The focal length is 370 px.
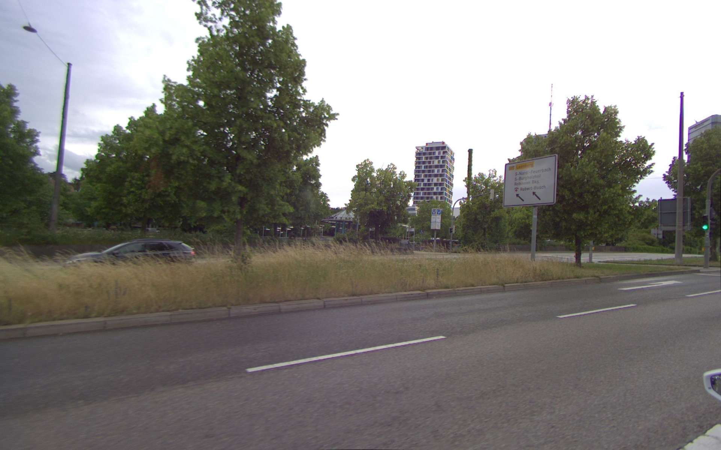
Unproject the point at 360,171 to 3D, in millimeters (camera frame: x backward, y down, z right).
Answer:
(-36407, -5368, -238)

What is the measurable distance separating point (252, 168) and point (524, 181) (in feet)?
35.2

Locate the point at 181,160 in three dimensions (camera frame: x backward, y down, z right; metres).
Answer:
(-8.25, -1.44, -4.05)

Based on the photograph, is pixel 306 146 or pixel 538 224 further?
pixel 538 224

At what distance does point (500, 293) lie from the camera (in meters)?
10.1

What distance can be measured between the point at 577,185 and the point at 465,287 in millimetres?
11106

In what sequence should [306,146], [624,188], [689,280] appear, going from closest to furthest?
[306,146]
[689,280]
[624,188]

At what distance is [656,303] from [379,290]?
6.46m

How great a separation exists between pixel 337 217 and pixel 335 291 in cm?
4626

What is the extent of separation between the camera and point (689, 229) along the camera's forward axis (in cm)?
2760

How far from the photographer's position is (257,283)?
8.40 m

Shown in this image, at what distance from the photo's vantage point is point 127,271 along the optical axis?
8.93m

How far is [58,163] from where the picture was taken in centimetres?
2490

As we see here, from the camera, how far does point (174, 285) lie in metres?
7.75

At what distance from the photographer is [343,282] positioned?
953cm

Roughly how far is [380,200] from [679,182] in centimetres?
2397

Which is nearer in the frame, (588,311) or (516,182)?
(588,311)

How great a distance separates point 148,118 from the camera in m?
7.82

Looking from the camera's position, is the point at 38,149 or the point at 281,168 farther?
the point at 38,149

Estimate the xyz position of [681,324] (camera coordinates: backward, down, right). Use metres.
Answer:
(-6.35, 1.60, 5.47)

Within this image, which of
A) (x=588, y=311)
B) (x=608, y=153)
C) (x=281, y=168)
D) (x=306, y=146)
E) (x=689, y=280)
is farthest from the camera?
(x=608, y=153)

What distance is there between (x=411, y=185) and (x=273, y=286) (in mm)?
29807

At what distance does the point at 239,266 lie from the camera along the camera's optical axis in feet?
30.4
